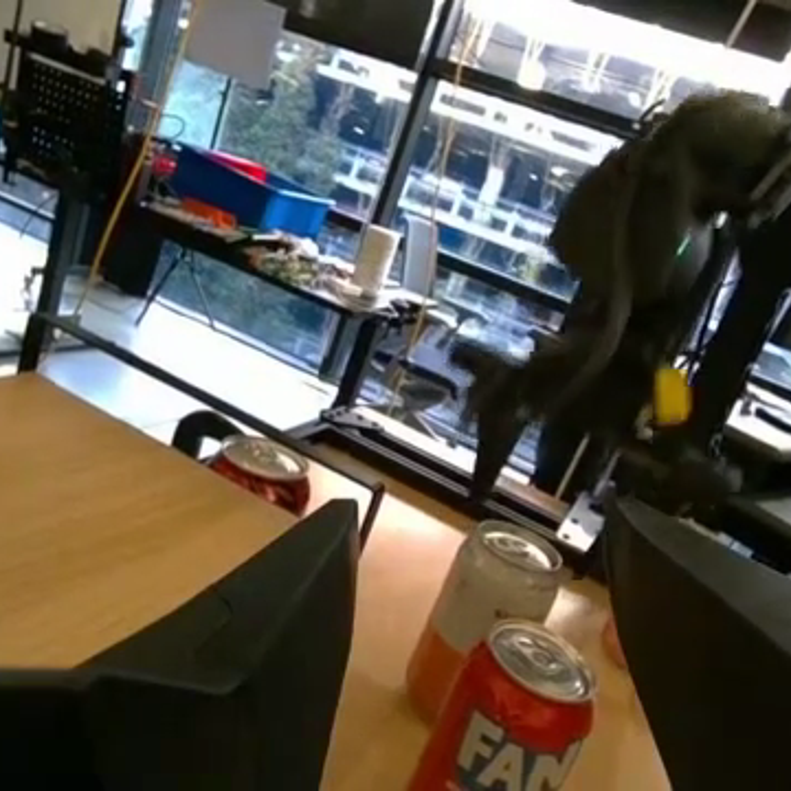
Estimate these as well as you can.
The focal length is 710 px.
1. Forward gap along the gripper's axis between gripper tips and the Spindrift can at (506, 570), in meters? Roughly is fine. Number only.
0.26
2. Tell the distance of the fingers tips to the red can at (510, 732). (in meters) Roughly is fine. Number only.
0.23
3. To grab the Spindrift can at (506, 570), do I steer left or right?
right
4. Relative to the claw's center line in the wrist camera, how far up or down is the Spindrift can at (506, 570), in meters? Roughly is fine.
0.18 down
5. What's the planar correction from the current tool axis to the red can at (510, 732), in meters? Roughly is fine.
0.03 right; 0.18 down
